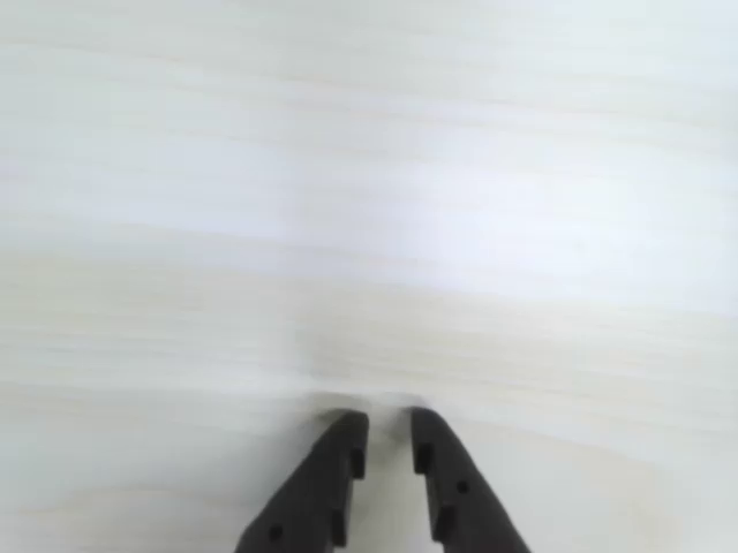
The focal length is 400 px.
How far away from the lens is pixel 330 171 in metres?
0.13

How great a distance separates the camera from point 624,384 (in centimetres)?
13.1

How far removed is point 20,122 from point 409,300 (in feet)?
0.45

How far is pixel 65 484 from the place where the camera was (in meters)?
0.13

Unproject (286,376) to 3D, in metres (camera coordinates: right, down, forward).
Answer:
(-0.016, 0.024, 0.130)

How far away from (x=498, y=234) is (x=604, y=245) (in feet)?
0.11

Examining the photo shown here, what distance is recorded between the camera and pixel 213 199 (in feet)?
0.42

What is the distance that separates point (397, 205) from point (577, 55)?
0.07 m

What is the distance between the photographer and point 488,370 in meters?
0.13

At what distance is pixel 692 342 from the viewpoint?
0.13 meters

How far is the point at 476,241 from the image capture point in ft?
0.42

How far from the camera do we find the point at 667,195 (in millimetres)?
128

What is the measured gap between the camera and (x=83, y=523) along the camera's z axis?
132 millimetres

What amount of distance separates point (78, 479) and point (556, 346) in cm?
16.2

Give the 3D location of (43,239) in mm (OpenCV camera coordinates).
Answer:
(-93, -20, 128)

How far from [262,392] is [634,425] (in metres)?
0.12

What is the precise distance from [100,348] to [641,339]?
0.574 feet

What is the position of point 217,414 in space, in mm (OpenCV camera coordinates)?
(-39, 36, 131)
